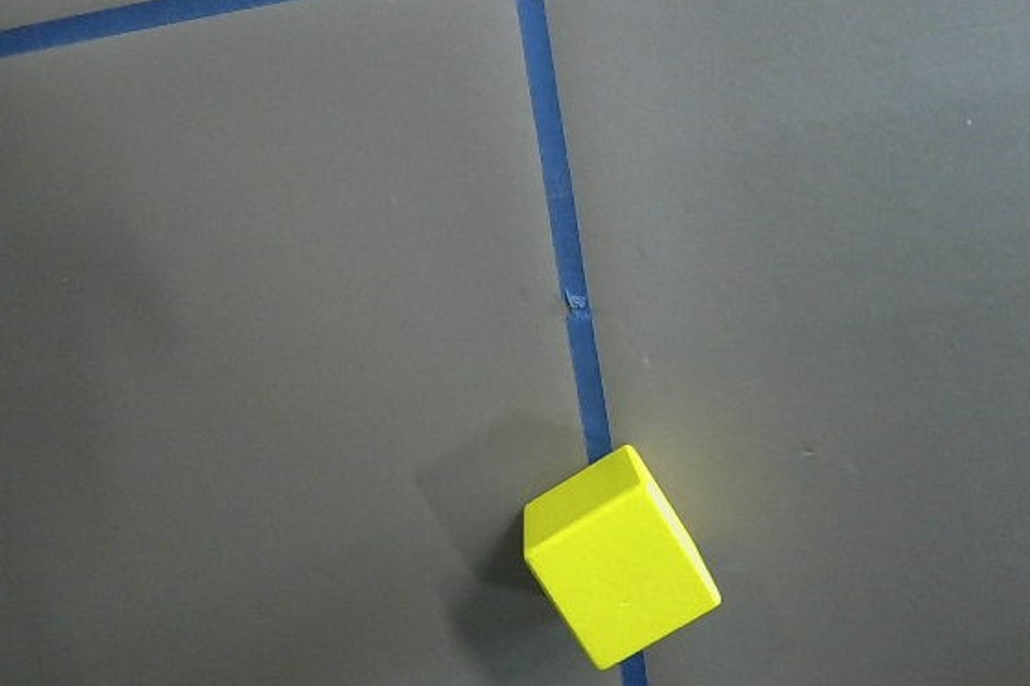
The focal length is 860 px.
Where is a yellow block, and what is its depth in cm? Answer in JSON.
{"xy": [613, 554], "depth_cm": 28.2}
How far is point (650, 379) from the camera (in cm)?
32.3
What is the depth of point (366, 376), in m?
0.329
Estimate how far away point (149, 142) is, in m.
0.324
